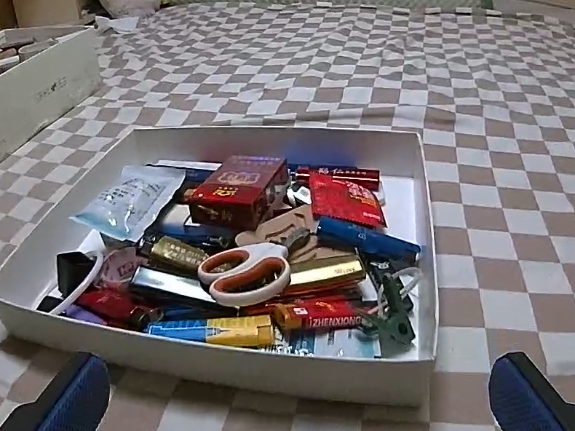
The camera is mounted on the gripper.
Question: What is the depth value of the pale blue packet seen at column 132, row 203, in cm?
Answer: 35.3 centimetres

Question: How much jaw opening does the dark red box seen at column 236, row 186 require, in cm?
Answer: 8.1 centimetres

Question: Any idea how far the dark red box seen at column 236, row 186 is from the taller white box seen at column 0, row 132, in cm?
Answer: 40.7 centimetres

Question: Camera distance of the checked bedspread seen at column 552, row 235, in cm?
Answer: 35.9 centimetres

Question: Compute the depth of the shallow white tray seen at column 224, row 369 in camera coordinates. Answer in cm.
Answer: 24.5 centimetres

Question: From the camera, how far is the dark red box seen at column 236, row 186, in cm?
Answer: 35.2 centimetres

